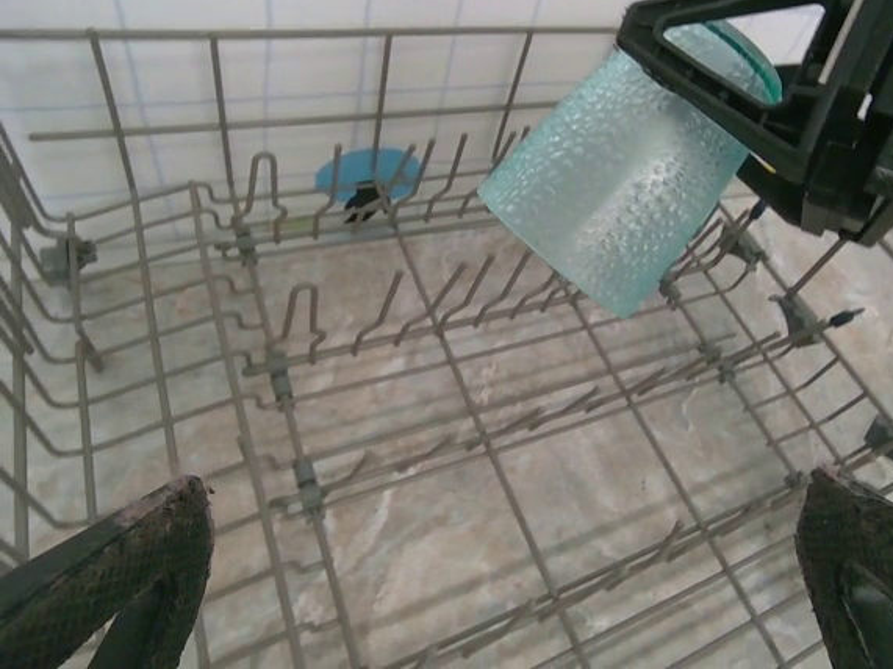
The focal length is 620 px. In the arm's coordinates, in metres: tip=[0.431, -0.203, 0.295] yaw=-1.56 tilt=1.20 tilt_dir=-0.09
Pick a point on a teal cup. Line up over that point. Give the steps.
Teal cup: pixel (618, 183)
Spot straight below the gripper: below the image
Error right in the image: about 0.049 m
Error up in the image: about 0.129 m
Image right, in the arm's axes = (cos(yaw), sin(yaw)) = (cos(-1.56), sin(-1.56)) = (0.011, -1.000)
Image up, in the arm's axes = (-sin(yaw), cos(yaw)) = (1.000, 0.011)
Move = error right * image right + error up * image up = 0.049 * (0.011, -1.000) + 0.129 * (1.000, 0.011) = (0.130, -0.048) m
Target = tip + move = (0.431, -0.203) + (0.130, -0.048) = (0.561, -0.251) m
Length of the move = sqrt(0.130^2 + (-0.048)^2) = 0.139 m
Already lined up (within 0.02 m)? 0.139 >= 0.02, so no
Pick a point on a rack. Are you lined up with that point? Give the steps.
Rack: pixel (313, 39)
Spot straight below the gripper: below the image
Error right in the image: about -0.095 m
Error up in the image: about 0.353 m
Image right, in the arm's axes = (cos(yaw), sin(yaw)) = (cos(-1.56), sin(-1.56)) = (0.011, -1.000)
Image up, in the arm's axes = (-sin(yaw), cos(yaw)) = (1.000, 0.011)
Move = error right * image right + error up * image up = -0.095 * (0.011, -1.000) + 0.353 * (1.000, 0.011) = (0.352, 0.099) m
Target = tip + move = (0.431, -0.203) + (0.352, 0.099) = (0.783, -0.104) m
Length of the move = sqrt(0.352^2 + 0.099^2) = 0.366 m
Lined up (within 0.02 m)? 0.366 >= 0.02, so no
